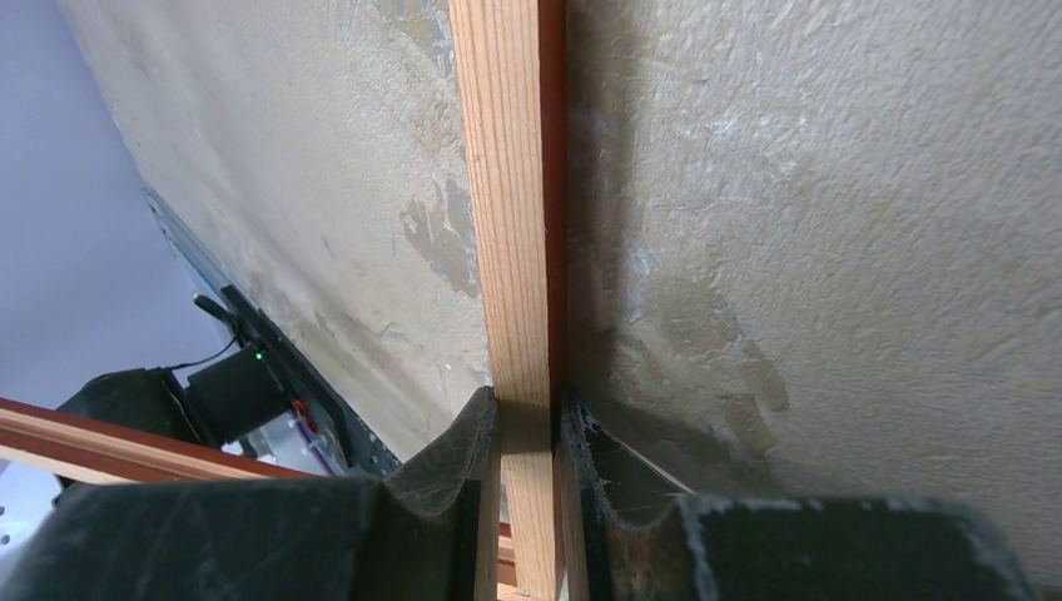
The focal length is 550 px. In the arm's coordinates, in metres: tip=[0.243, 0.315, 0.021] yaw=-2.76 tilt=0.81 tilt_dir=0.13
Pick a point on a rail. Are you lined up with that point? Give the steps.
Rail: pixel (509, 188)
Going straight down, the gripper lands at: (558, 386)
Gap right in the picture ≈ 0.003 m
Gap up in the picture ≈ 0.068 m
Picture right, in the arm's axes = (cos(yaw), sin(yaw)) = (cos(-2.76), sin(-2.76)) = (-0.928, -0.372)
Picture up, in the arm's axes = (-sin(yaw), cos(yaw)) = (0.372, -0.928)
Move = gap right × picture right + gap up × picture up = 0.003 × (-0.928, -0.372) + 0.068 × (0.372, -0.928) = (0.023, -0.064) m
Target = tip + move = (0.243, 0.315) + (0.023, -0.064) = (0.266, 0.251) m
Distance to move = √(0.023² + (-0.064)²) = 0.068 m
Lined up (within 0.02 m)? 0.068 ≥ 0.02, so no
